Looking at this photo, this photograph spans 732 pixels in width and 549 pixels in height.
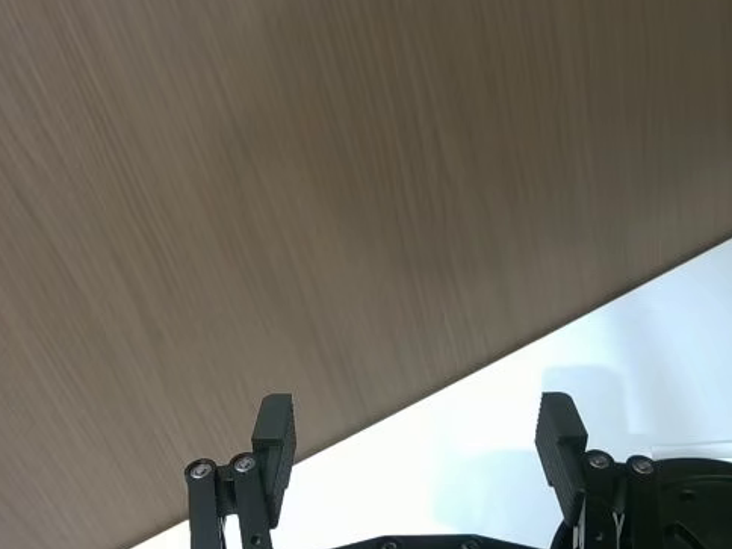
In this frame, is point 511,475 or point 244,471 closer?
point 244,471

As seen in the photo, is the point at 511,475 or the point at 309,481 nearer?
the point at 511,475

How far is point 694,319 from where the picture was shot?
0.429 metres

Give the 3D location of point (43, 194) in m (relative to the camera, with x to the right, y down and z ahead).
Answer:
(-0.167, -0.041, 0.315)

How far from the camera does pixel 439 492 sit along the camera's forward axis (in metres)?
0.352

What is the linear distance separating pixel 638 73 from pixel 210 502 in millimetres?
436

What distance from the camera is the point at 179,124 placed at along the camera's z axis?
1.086ft

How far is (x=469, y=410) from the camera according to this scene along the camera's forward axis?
41.4 centimetres

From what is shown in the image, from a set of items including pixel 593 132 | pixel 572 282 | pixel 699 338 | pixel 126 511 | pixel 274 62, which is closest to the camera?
pixel 274 62

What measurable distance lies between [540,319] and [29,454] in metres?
0.363

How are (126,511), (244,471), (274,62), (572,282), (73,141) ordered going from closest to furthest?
1. (244,471)
2. (73,141)
3. (274,62)
4. (126,511)
5. (572,282)

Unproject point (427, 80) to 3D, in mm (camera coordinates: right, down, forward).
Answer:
(39, -122, 378)

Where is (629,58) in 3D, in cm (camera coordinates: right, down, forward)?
(19.6, -16.0, 43.4)

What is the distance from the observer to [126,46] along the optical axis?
0.311 m

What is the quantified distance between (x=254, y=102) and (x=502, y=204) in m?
0.188

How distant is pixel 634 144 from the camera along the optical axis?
1.503 ft

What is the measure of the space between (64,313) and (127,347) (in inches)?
1.53

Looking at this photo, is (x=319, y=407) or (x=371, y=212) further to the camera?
(x=319, y=407)

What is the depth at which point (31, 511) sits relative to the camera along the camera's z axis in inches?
14.07

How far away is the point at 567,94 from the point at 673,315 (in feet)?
0.608

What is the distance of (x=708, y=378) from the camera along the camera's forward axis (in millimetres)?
369

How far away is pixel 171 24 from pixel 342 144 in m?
0.113

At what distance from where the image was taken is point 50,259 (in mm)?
325
